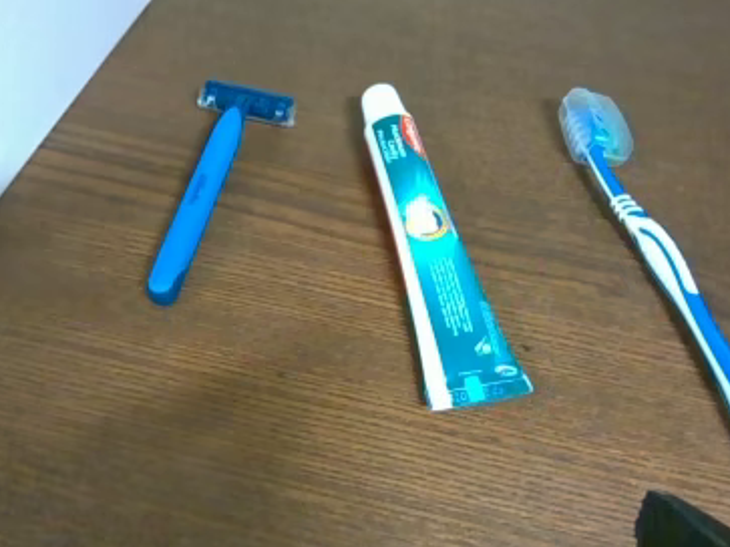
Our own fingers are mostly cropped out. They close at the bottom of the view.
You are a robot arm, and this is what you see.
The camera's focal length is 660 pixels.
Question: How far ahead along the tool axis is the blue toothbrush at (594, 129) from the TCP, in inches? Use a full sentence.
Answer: The forward distance from the fingertips along the approach axis to the blue toothbrush at (594, 129) is 8.6 in.

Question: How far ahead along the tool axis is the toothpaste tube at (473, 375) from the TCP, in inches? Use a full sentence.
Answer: The forward distance from the fingertips along the approach axis to the toothpaste tube at (473, 375) is 4.5 in.

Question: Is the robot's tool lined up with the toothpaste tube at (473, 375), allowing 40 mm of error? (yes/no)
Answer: No.

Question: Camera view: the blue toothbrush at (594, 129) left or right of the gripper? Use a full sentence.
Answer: With respect to the fingers, the blue toothbrush at (594, 129) is located on the right.

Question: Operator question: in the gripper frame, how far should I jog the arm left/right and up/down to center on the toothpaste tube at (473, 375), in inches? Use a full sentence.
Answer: The in-plane displacement from the gripper axis to the toothpaste tube at (473, 375) amounts to 2.3 in right and 1.7 in down.

